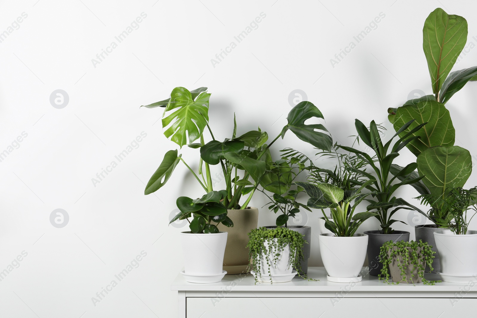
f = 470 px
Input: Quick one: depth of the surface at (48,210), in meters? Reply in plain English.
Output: The camera is separated from the surface at (48,210) by 1.716 meters.
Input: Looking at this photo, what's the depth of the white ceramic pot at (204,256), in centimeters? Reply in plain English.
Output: Looking through the camera, the white ceramic pot at (204,256) is about 135.3 centimeters away.
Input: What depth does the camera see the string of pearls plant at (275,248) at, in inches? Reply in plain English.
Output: Along the camera's viewing axis, the string of pearls plant at (275,248) is 53.7 inches out.
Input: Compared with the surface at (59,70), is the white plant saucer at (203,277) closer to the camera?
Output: Yes
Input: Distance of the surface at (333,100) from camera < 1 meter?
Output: No
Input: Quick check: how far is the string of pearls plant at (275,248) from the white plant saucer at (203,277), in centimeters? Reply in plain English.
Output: In the real scene, the string of pearls plant at (275,248) and the white plant saucer at (203,277) are separated by 22.5 centimeters, point to point.
